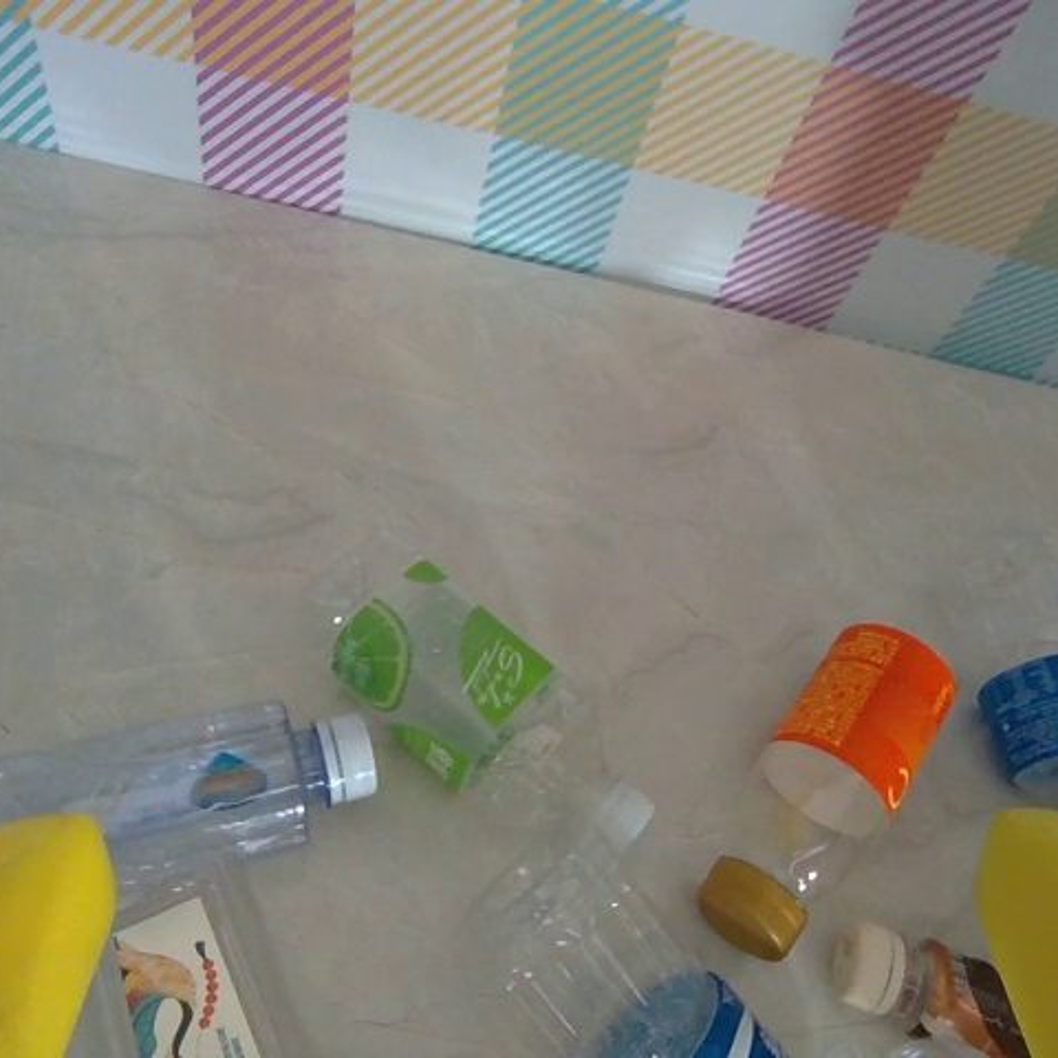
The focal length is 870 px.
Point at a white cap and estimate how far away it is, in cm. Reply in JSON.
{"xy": [869, 953], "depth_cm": 33.6}
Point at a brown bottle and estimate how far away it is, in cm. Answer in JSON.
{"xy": [913, 981], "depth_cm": 33.1}
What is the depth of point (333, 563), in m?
0.415
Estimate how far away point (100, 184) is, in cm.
53.0
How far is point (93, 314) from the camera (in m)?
0.469
